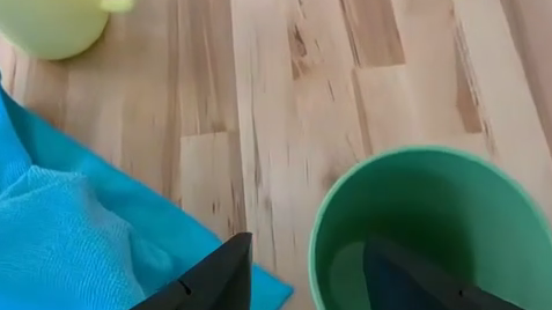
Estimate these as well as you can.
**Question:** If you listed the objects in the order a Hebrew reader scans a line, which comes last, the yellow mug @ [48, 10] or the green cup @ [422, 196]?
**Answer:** the yellow mug

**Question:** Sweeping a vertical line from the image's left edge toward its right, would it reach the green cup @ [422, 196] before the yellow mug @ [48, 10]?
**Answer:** no

